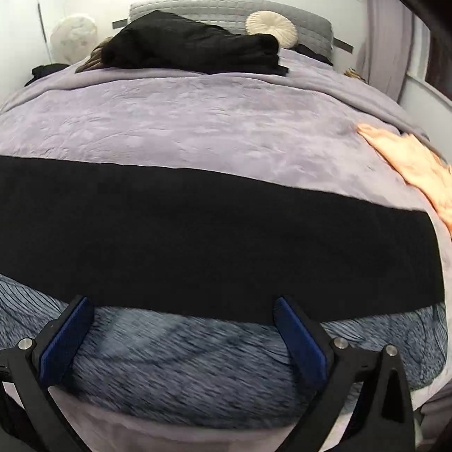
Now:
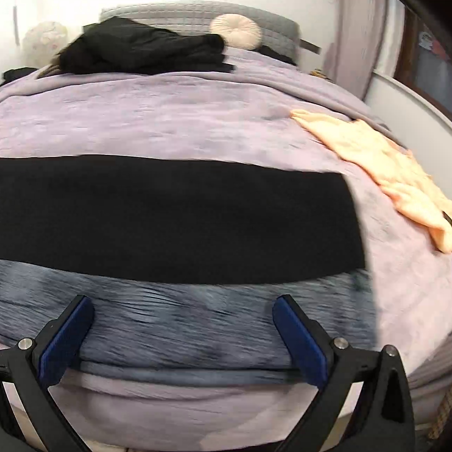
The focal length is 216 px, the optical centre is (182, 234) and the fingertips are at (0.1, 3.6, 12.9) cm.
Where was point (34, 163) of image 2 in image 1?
[110, 170]
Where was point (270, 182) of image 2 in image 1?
[380, 221]
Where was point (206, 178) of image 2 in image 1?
[319, 210]
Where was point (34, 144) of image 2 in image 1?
[100, 145]
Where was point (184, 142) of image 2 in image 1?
[285, 160]
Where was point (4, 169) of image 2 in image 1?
[64, 174]
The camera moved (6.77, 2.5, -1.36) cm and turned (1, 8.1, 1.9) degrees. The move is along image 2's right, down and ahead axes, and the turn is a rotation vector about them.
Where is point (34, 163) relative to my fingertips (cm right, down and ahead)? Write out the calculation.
Same point in image 1: (110, 170)
Lens distortion: too large to triangulate
Depth by eye ≈ 17.5 cm
Right of the camera ≈ -15.3 cm
Down from the camera ≈ -7.4 cm
Offset = (right, down, depth) - fingertips = (-15.3, -7.4, 17.5) - (0.1, 3.6, 12.9) = (-15.4, -11.0, 4.6) cm
If I closed now, would that point be between the fingertips? no
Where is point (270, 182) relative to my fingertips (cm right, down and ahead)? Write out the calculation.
Same point in image 1: (380, 221)
Lens distortion: too large to triangulate
Depth by eye ≈ 14.2 cm
Right of the camera ≈ 6.2 cm
Down from the camera ≈ -3.7 cm
Offset = (right, down, depth) - fingertips = (6.2, -3.7, 14.2) - (0.1, 3.6, 12.9) = (6.1, -7.3, 1.3) cm
If I closed now, would that point be between the fingertips? no
